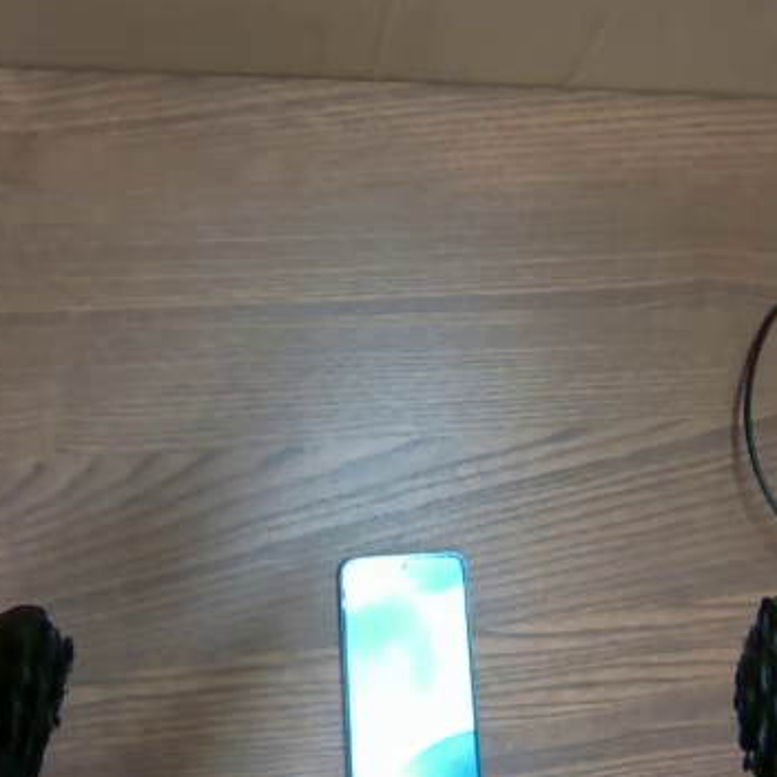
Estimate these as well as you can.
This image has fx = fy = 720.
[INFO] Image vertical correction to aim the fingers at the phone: down
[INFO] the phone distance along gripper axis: 24.3 centimetres
